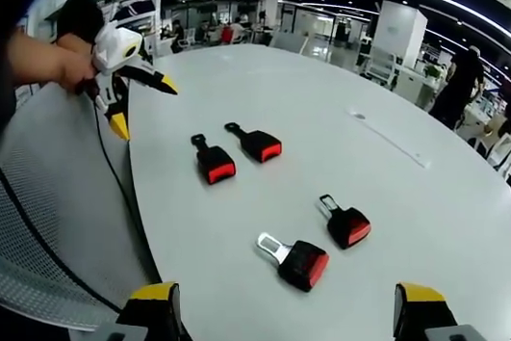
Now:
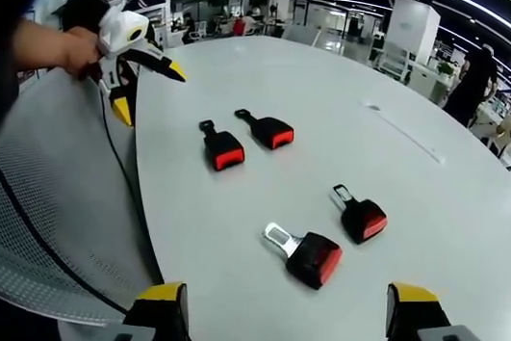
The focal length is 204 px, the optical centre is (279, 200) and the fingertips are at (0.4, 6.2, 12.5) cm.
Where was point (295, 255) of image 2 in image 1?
[286, 262]
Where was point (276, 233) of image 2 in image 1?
[268, 242]
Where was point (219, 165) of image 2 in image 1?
[212, 178]
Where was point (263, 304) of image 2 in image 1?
[259, 307]
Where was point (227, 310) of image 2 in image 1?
[226, 313]
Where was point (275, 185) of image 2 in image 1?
[265, 196]
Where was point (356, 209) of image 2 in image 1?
[341, 217]
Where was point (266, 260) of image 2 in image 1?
[258, 267]
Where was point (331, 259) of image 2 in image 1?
[318, 264]
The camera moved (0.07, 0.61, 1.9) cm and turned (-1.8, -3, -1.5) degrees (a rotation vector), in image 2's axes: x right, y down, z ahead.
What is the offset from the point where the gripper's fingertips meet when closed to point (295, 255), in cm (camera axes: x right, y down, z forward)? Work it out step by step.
In image 1: (286, 262)
Lens distortion: small
Corrected for the turn = (286, 262) rotated by (1.8, 3, 1.5) degrees = (295, 256)
Parallax in y = 256 - 255 = 1 px, too small to triangulate
Estimated depth ≈ 20.8 cm
Right of the camera ≈ 1.7 cm
Down from the camera ≈ 5.8 cm
From the fingertips = (right, down, depth) - fingertips = (1.7, 5.8, 20.8) - (0.4, 6.2, 12.5) = (1.3, -0.4, 8.3) cm
Would the fingertips close on that exact spot? no
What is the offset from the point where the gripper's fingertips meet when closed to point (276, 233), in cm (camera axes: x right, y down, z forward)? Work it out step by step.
In image 1: (268, 242)
Lens distortion: small
Corrected for the turn = (268, 242) rotated by (1.8, 3, 1.5) degrees = (278, 235)
Parallax in x = 278 - 276 = 2 px, too small to triangulate
Estimated depth ≈ 24.2 cm
Right of the camera = (x - centre x) * depth / focal length = (276 - 279) * 24.2 / 204 = -0.4 cm
Down from the camera = (y - centre y) * depth / focal length = (233 - 200) * 24.2 / 204 = 3.9 cm
From the fingertips = (right, down, depth) - fingertips = (-0.4, 3.9, 24.2) - (0.4, 6.2, 12.5) = (-0.8, -2.3, 11.7) cm
Would the fingertips close on that exact spot? no
